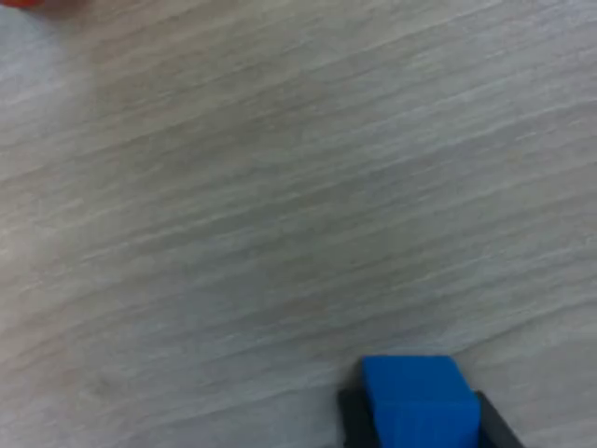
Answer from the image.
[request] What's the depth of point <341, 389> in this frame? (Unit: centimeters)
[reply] Its depth is about 16.6 cm.
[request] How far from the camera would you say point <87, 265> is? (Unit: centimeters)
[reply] Roughly 16.0 cm.
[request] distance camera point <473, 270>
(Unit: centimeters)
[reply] It's roughly 15.7 cm from the lens.
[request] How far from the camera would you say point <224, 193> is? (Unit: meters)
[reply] Maybe 0.154 m.
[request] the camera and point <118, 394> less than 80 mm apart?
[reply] No.
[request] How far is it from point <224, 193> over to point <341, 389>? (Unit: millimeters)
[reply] Straight line: 66 mm.
